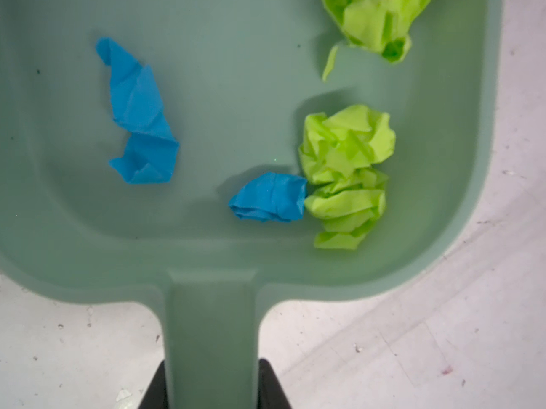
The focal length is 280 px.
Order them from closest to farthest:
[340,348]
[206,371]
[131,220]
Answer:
[206,371], [131,220], [340,348]

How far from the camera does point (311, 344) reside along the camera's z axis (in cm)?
13.4

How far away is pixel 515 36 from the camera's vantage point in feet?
0.36

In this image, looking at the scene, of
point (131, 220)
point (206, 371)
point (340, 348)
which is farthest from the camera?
point (340, 348)

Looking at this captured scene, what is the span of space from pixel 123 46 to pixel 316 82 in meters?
0.07

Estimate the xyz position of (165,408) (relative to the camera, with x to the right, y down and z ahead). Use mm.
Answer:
(-29, 52, 71)

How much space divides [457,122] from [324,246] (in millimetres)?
48

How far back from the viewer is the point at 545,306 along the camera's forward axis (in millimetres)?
146

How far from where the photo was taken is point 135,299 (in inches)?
2.74

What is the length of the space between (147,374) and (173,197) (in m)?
0.09

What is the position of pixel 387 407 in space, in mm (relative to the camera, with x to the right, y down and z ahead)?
(55, 95, 152)

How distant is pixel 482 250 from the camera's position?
0.13m

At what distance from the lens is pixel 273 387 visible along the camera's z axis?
7.9 cm

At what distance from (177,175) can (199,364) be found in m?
0.06

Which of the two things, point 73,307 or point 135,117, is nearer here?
point 135,117

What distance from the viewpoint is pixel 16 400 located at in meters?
0.12

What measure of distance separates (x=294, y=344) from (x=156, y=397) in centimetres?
7.5

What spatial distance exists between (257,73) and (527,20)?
0.09 metres

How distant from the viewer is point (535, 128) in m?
0.12

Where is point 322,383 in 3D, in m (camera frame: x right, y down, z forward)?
(0.022, 0.082, 0.142)

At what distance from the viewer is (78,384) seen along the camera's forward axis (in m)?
0.12

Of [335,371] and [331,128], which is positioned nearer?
[331,128]

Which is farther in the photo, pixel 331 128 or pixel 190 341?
pixel 331 128
